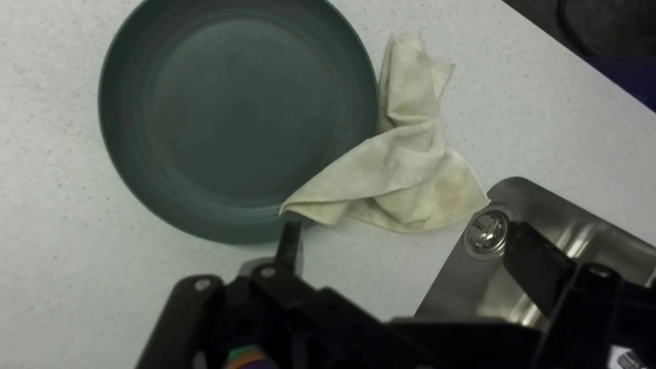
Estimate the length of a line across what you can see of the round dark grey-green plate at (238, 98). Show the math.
Actual span ≈ 25.4 cm
Opposite edges: (101, 121), (376, 121)
Apparent span = 376 - 101 = 275 px
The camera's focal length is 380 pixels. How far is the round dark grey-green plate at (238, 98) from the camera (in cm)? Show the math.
Depth = focal length × actual span / apparent span = 380 × 25.4 / 275 = 35.1 cm
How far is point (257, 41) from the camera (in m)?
0.354
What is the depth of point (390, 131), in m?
0.367
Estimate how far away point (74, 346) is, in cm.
41.5
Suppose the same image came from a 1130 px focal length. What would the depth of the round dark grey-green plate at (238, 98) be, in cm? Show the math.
Depth = focal length × actual span / apparent span = 1130 × 25.4 / 275 = 104.4 cm
